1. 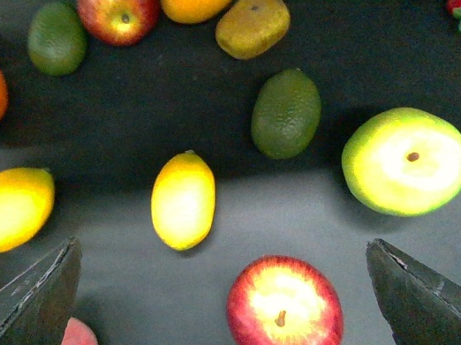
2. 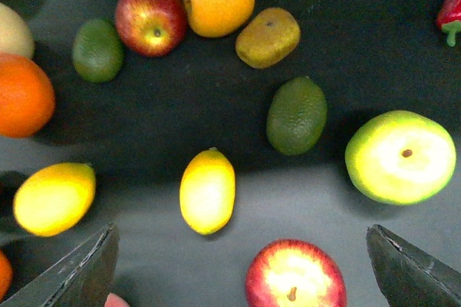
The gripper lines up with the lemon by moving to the left.
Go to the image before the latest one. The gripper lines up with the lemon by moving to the left.
